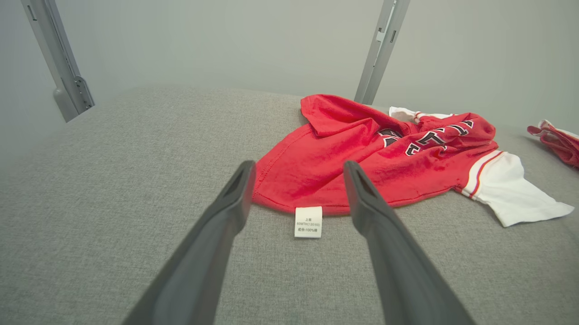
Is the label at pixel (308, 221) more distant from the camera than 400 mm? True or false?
False.
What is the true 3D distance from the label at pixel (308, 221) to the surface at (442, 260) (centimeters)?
I get 13.4 cm.
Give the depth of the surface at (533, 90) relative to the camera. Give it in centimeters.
I'd estimate 76.4 cm.
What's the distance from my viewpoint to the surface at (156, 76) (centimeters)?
Depth: 74.6 cm.
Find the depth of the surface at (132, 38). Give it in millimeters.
670 mm.
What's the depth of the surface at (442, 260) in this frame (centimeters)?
Estimated at 20.4 cm.
